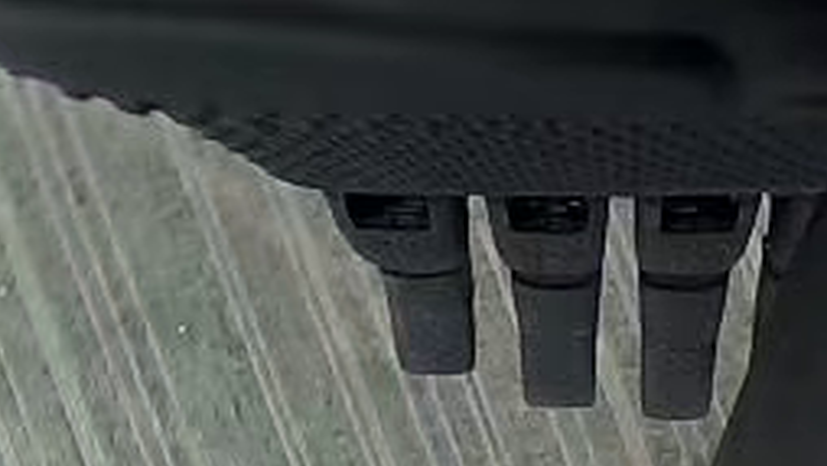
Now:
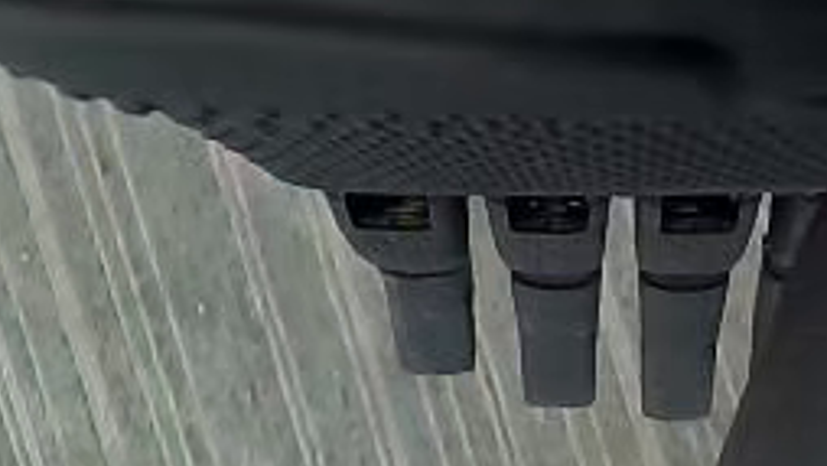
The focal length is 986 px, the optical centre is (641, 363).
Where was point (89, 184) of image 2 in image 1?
[64, 215]
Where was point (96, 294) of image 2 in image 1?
[75, 323]
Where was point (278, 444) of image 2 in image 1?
[265, 457]
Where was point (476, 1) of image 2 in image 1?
on the gripper
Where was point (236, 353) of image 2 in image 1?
[219, 370]
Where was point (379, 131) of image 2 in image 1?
on the gripper
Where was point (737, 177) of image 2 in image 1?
on the gripper
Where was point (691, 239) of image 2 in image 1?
on the gripper
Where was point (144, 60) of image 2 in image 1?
on the gripper
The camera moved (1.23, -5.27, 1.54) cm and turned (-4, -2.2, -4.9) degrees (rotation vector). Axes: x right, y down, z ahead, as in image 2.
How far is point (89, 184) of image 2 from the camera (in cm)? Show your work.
Same point in image 1: (64, 215)
Lens distortion: small
With the camera's turn undone = (64, 215) rotated by (4, 2.2, 4.9) degrees = (123, 101)
Shift in y = 101 - 184 = -83 px
Pixels from centre = 101 - 363 = -262 px
Depth = (focal length * move down - pixels from centre * move ahead) / shift = (986 * (-5.27) - (-262) * 1.54) / (-83) = (-5196.22 - (-403.48)) / (-83) = -4792.74 / (-83) = 57.7 cm
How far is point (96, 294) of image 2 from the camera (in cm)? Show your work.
Same point in image 1: (75, 323)
Lens distortion: small
With the camera's turn undone = (75, 323) rotated by (4, 2.2, 4.9) degrees = (129, 209)
Shift in y = 209 - 294 = -85 px
Pixels from centre = 209 - 363 = -154 px
Depth = (focal length * move down - pixels from centre * move ahead) / shift = (986 * (-5.27) - (-154) * 1.54) / (-85) = (-5196.22 - (-237.16)) / (-85) = -4959.06 / (-85) = 58.3 cm
